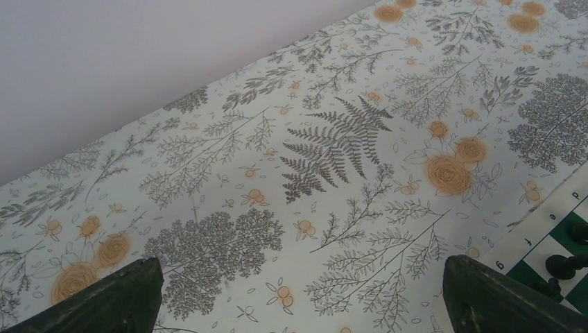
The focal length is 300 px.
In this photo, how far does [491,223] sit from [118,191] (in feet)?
1.200

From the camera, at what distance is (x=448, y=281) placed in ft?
0.300

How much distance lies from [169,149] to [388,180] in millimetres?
237

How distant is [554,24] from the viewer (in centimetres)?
40.3

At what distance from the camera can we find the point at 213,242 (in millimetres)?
277

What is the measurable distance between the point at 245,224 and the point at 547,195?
0.946 ft

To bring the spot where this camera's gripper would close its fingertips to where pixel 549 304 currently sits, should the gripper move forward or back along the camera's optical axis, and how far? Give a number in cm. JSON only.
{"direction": "back", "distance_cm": 3.4}

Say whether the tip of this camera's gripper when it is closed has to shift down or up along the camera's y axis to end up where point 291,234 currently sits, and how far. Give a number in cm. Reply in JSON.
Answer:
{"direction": "down", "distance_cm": 2.9}

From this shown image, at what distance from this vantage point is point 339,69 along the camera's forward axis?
1.249 ft

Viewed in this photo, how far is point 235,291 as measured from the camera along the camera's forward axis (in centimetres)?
25.5

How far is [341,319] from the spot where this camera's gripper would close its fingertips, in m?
0.173

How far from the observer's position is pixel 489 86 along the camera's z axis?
35.4 cm

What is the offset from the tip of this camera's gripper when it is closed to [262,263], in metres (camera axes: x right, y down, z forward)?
(-0.031, 0.052, 0.170)

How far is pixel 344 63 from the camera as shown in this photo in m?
0.386

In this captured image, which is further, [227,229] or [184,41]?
[184,41]

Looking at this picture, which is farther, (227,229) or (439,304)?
(227,229)

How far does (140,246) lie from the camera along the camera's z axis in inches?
10.97

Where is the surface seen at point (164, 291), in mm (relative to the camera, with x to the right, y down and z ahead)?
(-113, 108, 258)

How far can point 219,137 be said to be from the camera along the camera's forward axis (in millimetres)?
337

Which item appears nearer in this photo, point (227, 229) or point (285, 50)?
point (227, 229)

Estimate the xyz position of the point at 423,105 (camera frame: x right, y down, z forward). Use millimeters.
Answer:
(148, -70, 345)

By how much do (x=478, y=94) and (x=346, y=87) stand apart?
0.506ft

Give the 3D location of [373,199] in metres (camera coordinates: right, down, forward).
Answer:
(0.076, 0.033, 0.290)

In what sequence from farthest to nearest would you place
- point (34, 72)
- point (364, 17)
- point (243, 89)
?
point (364, 17) > point (243, 89) > point (34, 72)

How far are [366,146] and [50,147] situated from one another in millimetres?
353

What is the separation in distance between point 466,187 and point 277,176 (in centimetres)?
18.6

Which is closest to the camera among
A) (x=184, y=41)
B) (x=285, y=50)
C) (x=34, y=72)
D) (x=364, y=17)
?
(x=34, y=72)
